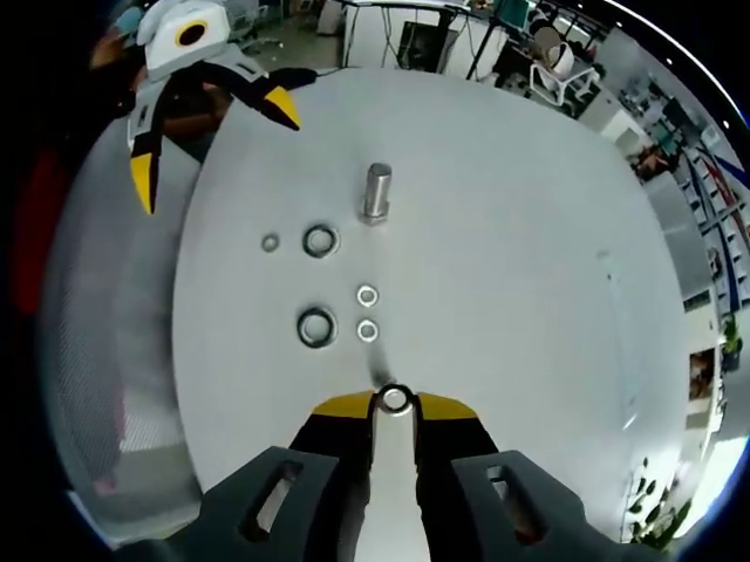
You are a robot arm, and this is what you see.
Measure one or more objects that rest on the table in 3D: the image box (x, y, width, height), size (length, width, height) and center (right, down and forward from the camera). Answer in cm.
silver metal bolt: [361, 163, 32, 63], [2.5, 2.1, 6.5], [0.2, -7.2, 21.2] cm

